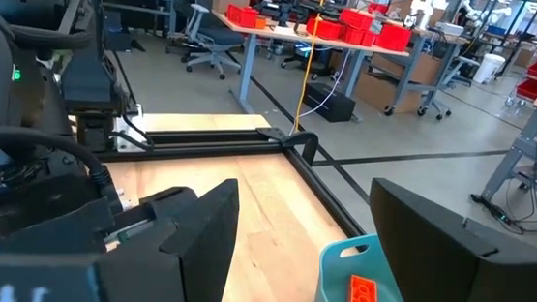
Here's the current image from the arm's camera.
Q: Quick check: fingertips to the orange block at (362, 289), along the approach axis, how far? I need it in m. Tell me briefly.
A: The orange block at (362, 289) is 0.197 m ahead.
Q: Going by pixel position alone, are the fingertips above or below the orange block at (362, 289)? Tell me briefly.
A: The fingertips appear above the orange block at (362, 289) in the photo.
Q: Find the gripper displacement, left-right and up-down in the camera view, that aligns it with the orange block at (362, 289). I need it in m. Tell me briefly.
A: 0.098 m right and 0.256 m down in the tool frame.
